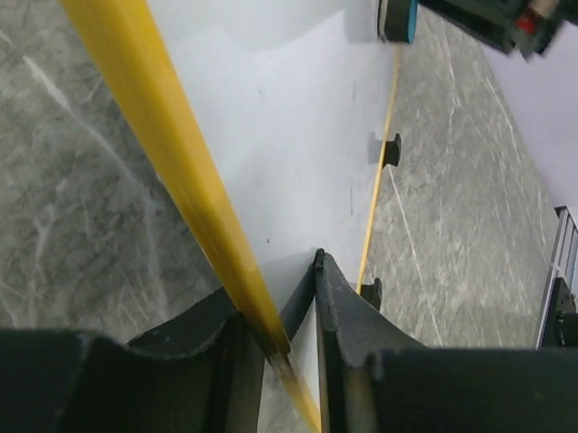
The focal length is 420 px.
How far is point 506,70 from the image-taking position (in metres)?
0.700

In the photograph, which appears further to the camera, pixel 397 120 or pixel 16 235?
pixel 397 120

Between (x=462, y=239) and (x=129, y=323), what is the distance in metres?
0.391

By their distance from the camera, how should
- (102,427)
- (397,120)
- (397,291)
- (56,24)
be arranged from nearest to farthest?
(102,427) → (56,24) → (397,291) → (397,120)

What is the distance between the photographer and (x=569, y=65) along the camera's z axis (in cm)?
65.9

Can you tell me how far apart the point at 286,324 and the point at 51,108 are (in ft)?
0.595

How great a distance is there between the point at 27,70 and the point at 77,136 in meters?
0.039

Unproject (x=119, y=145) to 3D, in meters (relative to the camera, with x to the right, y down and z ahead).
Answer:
(-0.095, -0.040, 0.242)

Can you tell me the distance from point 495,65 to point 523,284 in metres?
0.368

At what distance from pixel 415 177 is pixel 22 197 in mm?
357

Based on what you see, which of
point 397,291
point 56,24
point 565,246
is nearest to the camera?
point 56,24

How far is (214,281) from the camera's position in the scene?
26.4 centimetres

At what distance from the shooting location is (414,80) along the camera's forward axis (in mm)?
488

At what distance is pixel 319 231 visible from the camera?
14.7cm

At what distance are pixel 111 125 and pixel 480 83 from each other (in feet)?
1.876

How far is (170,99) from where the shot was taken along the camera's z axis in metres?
0.059

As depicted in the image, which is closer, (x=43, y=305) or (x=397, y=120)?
(x=43, y=305)

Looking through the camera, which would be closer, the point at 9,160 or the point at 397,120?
the point at 9,160

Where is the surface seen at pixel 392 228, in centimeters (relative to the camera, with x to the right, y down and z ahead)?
(9.9, 1.1, 39.9)

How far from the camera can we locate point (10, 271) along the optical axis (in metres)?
0.197

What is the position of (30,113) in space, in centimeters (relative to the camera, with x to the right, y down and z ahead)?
(-12.9, -5.1, 21.5)

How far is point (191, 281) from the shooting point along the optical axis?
254mm

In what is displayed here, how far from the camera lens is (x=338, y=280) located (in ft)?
0.380
